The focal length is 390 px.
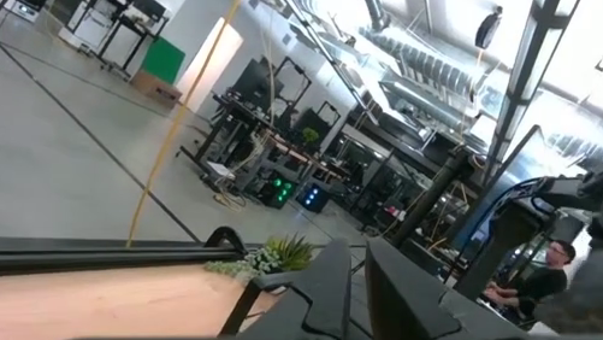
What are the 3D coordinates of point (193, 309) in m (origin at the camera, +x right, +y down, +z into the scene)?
(-0.148, 0.191, 0.534)

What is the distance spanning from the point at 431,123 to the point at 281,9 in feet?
8.25

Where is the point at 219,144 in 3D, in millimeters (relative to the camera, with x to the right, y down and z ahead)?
(-1012, -318, 4967)

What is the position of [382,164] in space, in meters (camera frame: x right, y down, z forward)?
(1.077, -0.069, 5.135)

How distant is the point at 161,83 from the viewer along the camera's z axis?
220.98 inches

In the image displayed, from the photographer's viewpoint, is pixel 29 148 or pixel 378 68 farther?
pixel 378 68

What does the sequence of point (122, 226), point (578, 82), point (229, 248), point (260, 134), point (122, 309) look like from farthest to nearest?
point (260, 134)
point (578, 82)
point (122, 226)
point (229, 248)
point (122, 309)

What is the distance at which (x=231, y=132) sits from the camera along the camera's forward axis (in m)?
4.95

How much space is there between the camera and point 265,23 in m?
5.32

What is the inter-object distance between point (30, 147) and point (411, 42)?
3.63 metres

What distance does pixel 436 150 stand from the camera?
15.809 feet

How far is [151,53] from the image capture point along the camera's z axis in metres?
5.53

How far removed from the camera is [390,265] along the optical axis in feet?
0.28

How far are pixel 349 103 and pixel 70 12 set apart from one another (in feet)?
12.85

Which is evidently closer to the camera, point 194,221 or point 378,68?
point 194,221

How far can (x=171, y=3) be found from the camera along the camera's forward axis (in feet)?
17.73

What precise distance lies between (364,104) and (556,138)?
7.779ft

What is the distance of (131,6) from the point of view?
537.5 cm

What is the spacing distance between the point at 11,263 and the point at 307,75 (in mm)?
5062

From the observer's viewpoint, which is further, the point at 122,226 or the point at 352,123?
the point at 352,123

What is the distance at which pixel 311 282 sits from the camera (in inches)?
3.00

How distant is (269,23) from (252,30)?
0.801ft

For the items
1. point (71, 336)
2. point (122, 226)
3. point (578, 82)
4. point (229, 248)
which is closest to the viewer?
point (71, 336)
